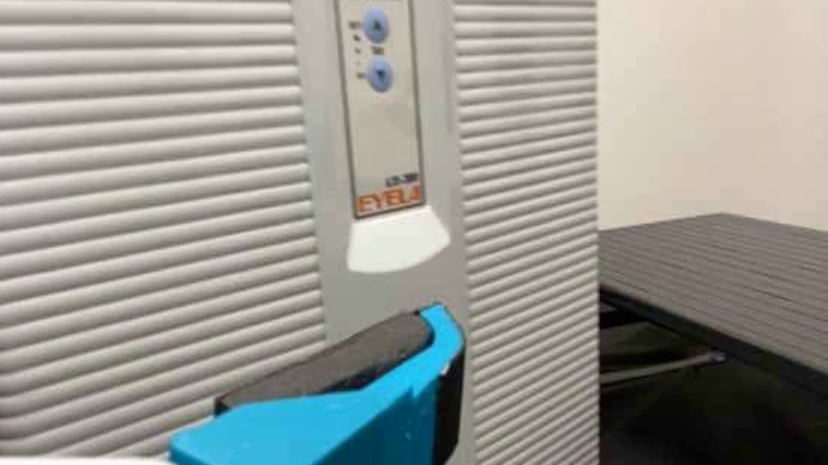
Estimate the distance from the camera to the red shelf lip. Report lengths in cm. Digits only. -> not visible
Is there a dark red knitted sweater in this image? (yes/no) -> no
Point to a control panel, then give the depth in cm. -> (381, 111), 26.4 centimetres
